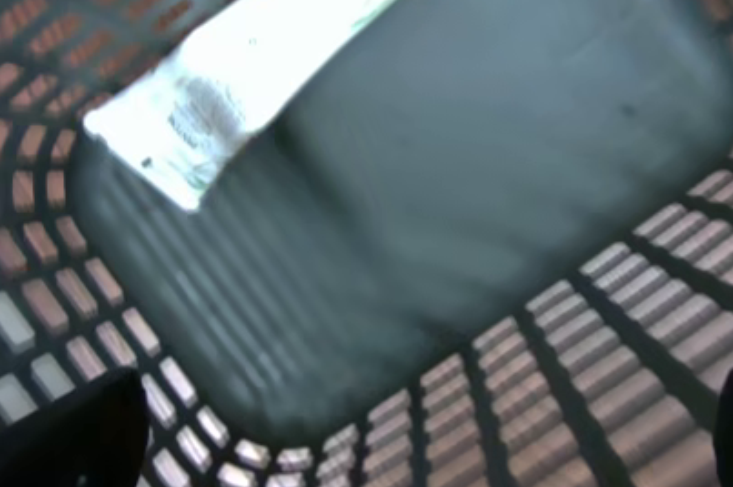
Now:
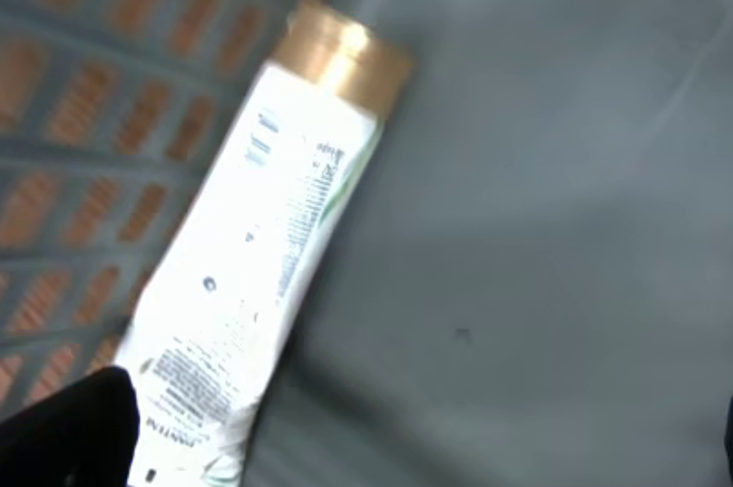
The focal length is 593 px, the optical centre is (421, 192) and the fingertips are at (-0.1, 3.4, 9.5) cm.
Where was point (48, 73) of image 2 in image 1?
out of view
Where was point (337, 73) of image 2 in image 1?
out of view
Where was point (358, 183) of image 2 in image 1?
[379, 15]
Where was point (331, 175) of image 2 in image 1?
[369, 2]
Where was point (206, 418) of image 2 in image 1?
[214, 130]
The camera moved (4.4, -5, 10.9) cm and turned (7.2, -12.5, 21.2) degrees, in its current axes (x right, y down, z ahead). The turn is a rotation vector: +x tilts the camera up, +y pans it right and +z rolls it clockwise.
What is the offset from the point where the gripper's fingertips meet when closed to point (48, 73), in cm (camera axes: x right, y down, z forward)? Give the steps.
Match in image 1: out of view, so can't triangulate
Estimated depth ≈ 15.0 cm
Right of the camera ≈ -9.6 cm
Down from the camera ≈ -3.1 cm
Offset = (right, down, depth) - fingertips = (-9.6, -3.1, 15.0) - (-0.1, 3.4, 9.5) = (-9.5, -6.5, 5.5) cm
Would the fingertips close on that exact spot? no
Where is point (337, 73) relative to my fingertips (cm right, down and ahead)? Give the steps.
Match in image 1: out of view, so can't triangulate
Estimated depth ≈ 20.0 cm
Right of the camera = (x - centre x) · depth / focal length = (337 - 421) · 20.0 / 593 = -2.8 cm
Down from the camera = (y - centre y) · depth / focal length = (73 - 192) · 20.0 / 593 = -4.0 cm
Offset = (right, down, depth) - fingertips = (-2.8, -4.0, 20.0) - (-0.1, 3.4, 9.5) = (-2.7, -7.4, 10.5) cm
Would the fingertips close on that exact spot? no
